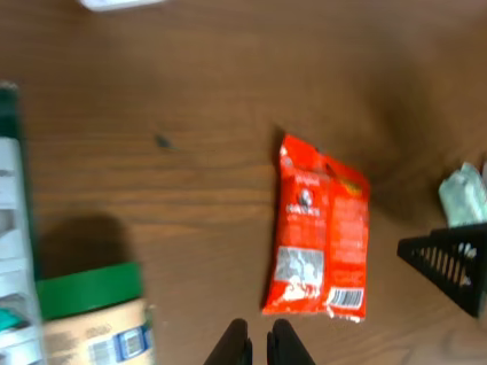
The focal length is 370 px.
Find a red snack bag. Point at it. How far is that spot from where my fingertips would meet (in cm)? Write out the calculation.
Where the fingertips would meet: pixel (252, 338), depth ≈ 9.5 cm
Red snack bag: pixel (317, 282), depth ≈ 34.2 cm
Forward = object depth − fingertip depth = 34.2 − 9.5 = 24.7 cm
Right of the fingertips ≈ 5.8 cm
Down from the fingertips ≈ 3.6 cm
Distance = √(forward² + right² + down²) = √(24.7² + 5.8² + 3.6²) = 25.6 cm
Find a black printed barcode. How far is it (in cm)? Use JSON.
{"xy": [346, 297], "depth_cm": 35.6}
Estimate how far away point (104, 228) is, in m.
0.292
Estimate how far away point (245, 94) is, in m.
0.369
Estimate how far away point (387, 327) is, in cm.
41.1
